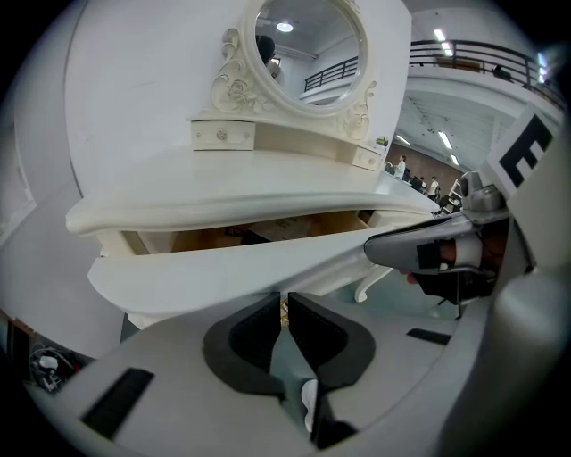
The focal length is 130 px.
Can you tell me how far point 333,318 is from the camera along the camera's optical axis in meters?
0.064

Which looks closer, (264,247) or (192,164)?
(264,247)

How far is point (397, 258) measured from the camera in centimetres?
9.3

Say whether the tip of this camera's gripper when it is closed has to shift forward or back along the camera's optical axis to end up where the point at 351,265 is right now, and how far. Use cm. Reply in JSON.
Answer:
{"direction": "forward", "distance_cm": 3.0}

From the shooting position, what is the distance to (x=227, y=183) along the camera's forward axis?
0.137 m

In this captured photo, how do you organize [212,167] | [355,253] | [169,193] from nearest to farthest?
[169,193] < [355,253] < [212,167]

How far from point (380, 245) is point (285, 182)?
0.131 m

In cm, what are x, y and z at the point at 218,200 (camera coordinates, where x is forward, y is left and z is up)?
(10.9, 6.0, 2.5)

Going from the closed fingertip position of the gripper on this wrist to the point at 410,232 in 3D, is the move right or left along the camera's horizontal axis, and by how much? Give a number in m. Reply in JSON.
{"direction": "right", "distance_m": 0.095}

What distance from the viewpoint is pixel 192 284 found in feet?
0.303

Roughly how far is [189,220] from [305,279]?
4.63 inches

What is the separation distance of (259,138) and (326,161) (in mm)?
245

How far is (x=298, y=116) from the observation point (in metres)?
0.399

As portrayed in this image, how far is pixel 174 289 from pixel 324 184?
20.9 centimetres

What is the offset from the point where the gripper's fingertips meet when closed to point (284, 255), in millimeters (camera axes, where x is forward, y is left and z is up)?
(11, 10, 28)

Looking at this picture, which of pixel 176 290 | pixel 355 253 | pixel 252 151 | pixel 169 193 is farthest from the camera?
pixel 252 151

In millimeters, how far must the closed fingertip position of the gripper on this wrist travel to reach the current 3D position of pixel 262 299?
32

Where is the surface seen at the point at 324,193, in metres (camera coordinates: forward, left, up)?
(0.159, -0.046, 0.043)

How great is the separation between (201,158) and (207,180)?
14.9 cm

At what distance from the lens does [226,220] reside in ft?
0.383

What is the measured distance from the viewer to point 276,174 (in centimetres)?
18.8

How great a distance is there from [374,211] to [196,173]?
12.08 inches

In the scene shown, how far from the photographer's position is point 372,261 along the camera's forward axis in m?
0.131

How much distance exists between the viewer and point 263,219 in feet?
0.443

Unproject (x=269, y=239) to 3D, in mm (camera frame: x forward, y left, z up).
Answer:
(252, 32, -21)

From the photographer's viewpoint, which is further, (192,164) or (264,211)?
(192,164)

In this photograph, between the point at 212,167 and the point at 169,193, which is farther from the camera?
the point at 212,167
